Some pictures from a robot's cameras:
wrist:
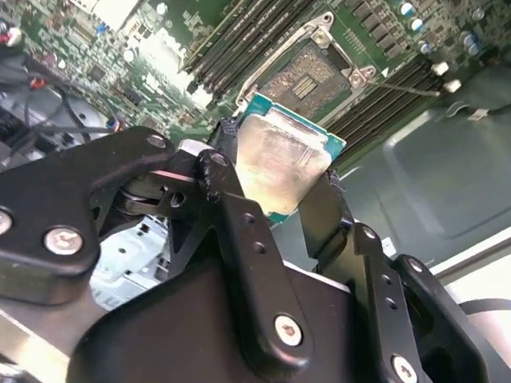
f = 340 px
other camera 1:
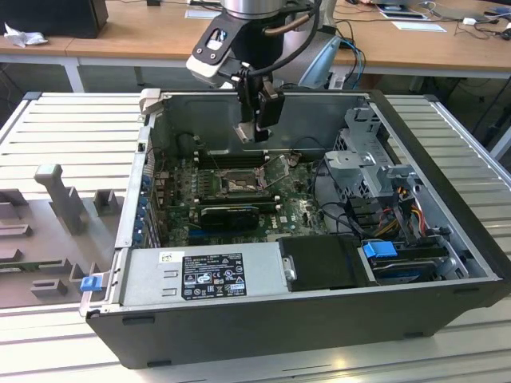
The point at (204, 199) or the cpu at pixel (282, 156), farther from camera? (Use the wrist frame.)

the cpu at pixel (282, 156)

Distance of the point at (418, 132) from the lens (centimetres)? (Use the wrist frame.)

29.7 centimetres

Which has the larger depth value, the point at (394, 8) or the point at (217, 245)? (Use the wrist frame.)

the point at (394, 8)

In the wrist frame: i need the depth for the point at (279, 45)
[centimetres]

26.5 centimetres

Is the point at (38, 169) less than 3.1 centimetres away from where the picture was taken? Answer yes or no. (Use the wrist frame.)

no

